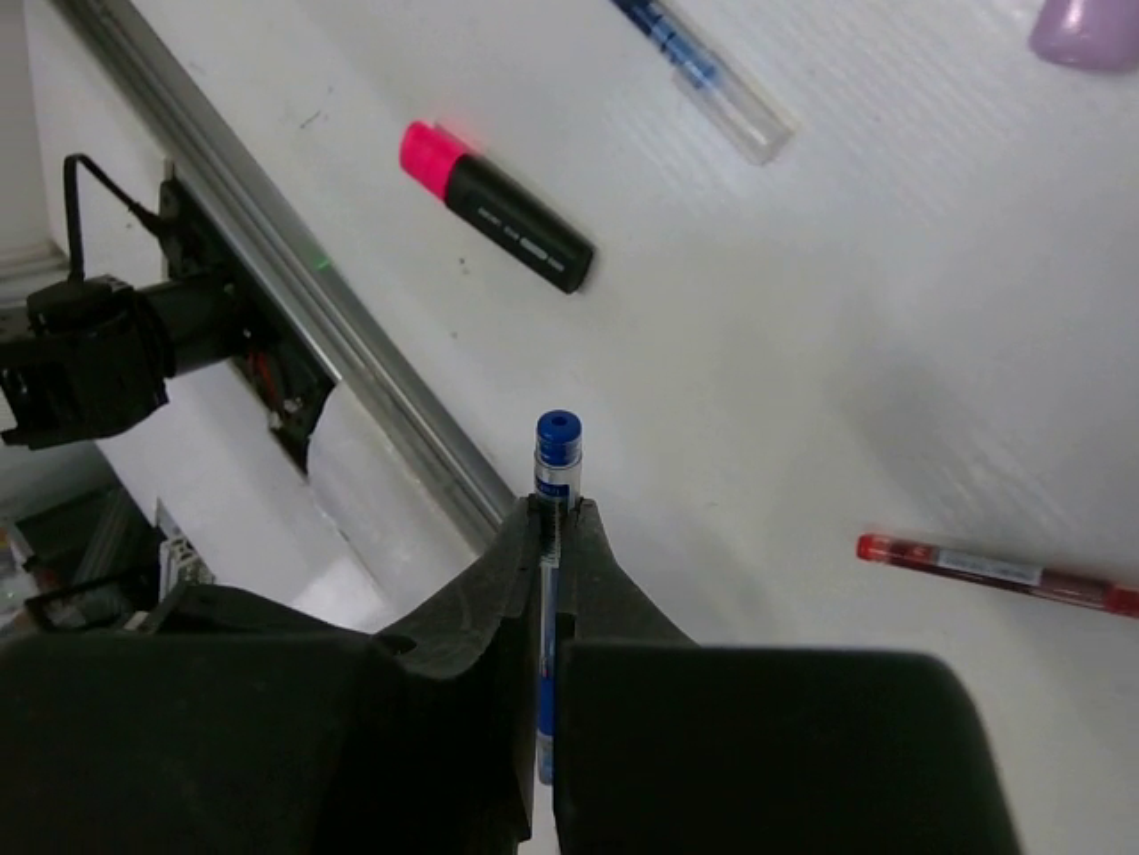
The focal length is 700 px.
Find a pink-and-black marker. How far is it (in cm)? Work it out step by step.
Pixel: (472, 187)
Edges: (478, 228), (512, 183)
Size in pixels = √((512 - 478)² + (228 - 183)²) = 56 px
Actual size ≈ 2.5 cm
Distance from the camera = focal length × actual size / size in pixels = 700 × 2.5 / 56 = 31.2 cm
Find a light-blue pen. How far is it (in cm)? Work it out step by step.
Pixel: (709, 81)
Edges: (683, 87), (717, 53)
Size in pixels = √((717 - 683)² + (87 - 53)²) = 48 px
Actual size ≈ 1.5 cm
Distance from the camera = focal length × actual size / size in pixels = 700 × 1.5 / 48 = 21.9 cm
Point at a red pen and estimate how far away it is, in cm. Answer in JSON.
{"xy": [1100, 595], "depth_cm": 21.1}
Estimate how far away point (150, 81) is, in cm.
47.0
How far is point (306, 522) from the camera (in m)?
0.589
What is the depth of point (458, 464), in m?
0.417
